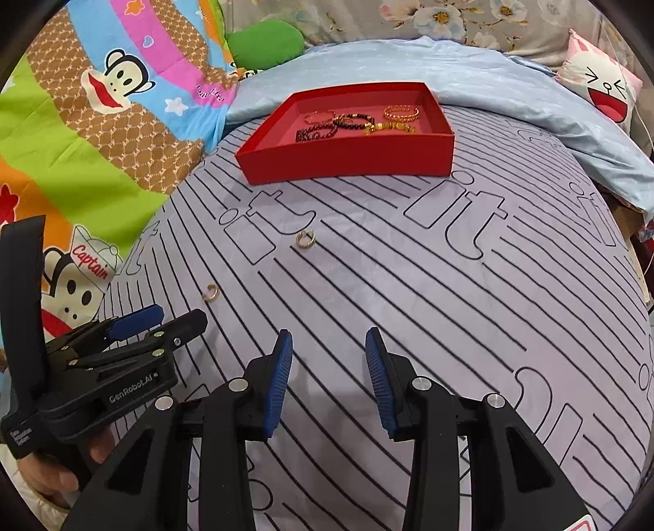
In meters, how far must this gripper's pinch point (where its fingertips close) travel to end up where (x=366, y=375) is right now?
0.043

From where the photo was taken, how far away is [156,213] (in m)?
0.332

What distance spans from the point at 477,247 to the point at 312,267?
138 millimetres

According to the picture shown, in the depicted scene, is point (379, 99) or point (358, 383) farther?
point (379, 99)

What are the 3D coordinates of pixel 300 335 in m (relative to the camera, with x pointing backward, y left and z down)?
(-0.177, 0.020, 0.043)

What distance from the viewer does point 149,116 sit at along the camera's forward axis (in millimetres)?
349

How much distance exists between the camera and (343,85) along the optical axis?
355 millimetres

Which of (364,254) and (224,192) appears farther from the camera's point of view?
(224,192)

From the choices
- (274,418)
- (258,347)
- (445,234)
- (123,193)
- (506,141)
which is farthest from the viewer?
(123,193)

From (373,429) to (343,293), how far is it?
0.100 meters

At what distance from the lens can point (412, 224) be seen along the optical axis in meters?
0.209

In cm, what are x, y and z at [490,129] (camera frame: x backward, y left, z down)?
(-28.2, -24.9, -22.3)

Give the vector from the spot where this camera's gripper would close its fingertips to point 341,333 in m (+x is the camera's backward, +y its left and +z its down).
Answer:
(-0.042, -0.008, 0.004)

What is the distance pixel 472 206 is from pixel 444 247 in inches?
2.44

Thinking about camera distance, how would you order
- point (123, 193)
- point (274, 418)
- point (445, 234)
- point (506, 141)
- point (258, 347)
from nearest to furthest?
1. point (274, 418)
2. point (258, 347)
3. point (445, 234)
4. point (506, 141)
5. point (123, 193)

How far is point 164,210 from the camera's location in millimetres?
326

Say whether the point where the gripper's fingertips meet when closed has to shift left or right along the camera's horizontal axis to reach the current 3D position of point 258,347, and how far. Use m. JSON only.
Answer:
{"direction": "left", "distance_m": 0.053}

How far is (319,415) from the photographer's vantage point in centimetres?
14.3

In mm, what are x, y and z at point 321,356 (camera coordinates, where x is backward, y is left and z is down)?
(-165, 5, 55)

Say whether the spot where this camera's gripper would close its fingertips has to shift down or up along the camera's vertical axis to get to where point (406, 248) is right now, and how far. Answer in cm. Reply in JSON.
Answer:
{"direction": "up", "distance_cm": 5.7}

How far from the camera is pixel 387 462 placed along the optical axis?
11.6cm

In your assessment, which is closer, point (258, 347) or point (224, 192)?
point (258, 347)

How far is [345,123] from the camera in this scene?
0.338m

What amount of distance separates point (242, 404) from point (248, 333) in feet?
0.387

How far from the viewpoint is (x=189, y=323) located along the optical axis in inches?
6.06

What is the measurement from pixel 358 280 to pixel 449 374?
96 millimetres

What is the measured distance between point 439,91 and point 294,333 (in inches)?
17.57
